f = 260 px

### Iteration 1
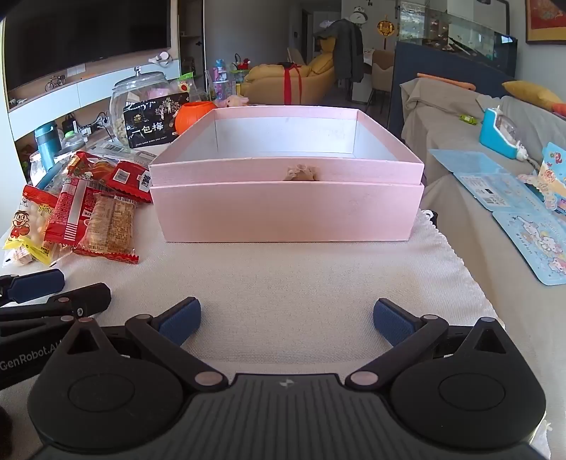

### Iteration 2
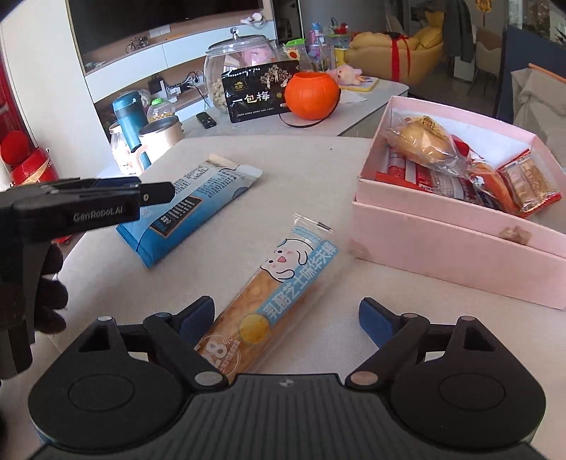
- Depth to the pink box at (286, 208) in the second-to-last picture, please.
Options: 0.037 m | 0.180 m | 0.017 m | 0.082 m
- 0.180 m
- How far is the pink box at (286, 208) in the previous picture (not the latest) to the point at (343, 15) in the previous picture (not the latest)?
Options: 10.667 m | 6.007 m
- 6.007 m
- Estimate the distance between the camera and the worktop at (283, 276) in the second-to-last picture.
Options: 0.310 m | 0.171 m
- 0.171 m
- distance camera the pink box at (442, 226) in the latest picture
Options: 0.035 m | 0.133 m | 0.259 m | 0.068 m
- 0.133 m
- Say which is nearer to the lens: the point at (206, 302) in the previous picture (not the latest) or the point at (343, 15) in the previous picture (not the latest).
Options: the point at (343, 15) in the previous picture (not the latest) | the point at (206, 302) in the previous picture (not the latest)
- the point at (206, 302) in the previous picture (not the latest)
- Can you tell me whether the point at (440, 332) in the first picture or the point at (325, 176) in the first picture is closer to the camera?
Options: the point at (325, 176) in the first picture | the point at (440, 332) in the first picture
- the point at (440, 332) in the first picture
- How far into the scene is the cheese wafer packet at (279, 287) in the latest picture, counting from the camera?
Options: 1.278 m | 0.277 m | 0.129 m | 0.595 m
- 0.129 m
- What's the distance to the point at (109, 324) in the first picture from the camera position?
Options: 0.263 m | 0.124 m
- 0.124 m
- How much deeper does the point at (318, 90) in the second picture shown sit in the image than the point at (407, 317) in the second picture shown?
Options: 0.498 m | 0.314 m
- 0.498 m
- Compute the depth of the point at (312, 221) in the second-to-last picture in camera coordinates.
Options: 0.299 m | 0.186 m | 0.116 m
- 0.186 m
